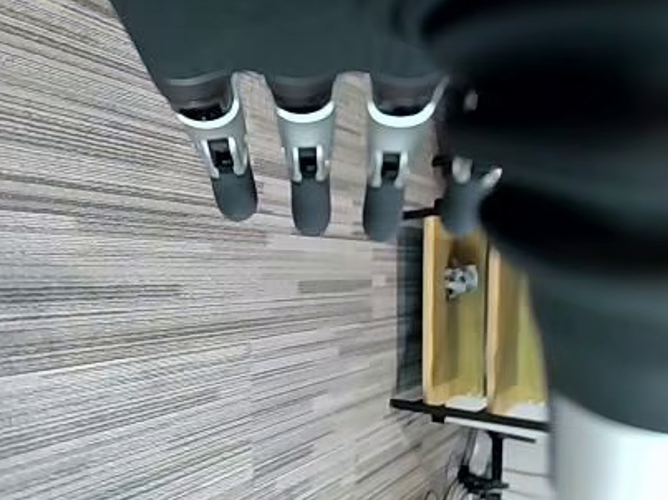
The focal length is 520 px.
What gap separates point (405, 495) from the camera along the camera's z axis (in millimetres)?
1284

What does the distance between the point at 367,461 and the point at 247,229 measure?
62.0 cm

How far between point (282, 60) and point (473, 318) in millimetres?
1326

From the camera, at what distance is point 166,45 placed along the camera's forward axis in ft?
0.29

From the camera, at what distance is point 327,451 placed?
102.6 centimetres

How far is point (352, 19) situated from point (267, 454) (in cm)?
92.0

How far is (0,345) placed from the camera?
58.0 cm

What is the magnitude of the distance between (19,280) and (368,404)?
30.00 inches

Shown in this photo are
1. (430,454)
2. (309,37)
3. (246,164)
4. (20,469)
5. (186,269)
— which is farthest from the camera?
(430,454)

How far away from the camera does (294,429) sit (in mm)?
951

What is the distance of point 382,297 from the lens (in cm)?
119.5

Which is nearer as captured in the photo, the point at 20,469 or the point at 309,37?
the point at 309,37

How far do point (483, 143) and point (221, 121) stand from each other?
8.9cm

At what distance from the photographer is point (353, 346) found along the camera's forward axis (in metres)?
1.10

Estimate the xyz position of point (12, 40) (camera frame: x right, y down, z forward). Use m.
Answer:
(-0.332, -0.215, 0.600)

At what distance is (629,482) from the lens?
60 mm

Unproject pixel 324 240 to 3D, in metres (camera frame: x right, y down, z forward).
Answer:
(-0.018, -0.016, 1.025)

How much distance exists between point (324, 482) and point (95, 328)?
582mm

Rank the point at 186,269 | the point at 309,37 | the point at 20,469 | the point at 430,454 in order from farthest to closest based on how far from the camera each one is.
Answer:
the point at 430,454 → the point at 186,269 → the point at 20,469 → the point at 309,37

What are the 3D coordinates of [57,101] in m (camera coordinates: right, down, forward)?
(-0.307, -0.162, 0.635)

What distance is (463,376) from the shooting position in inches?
52.91
